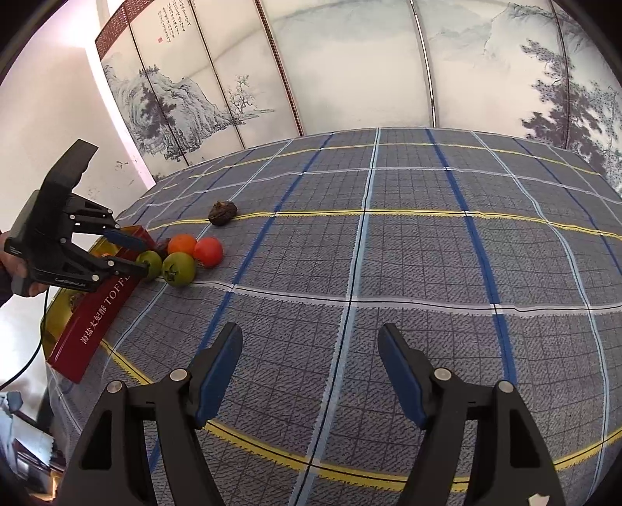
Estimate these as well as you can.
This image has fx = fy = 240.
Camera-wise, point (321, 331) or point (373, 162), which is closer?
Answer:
point (321, 331)
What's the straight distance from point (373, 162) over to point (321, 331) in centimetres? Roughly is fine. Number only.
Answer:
27
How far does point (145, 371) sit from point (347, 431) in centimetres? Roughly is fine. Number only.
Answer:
17
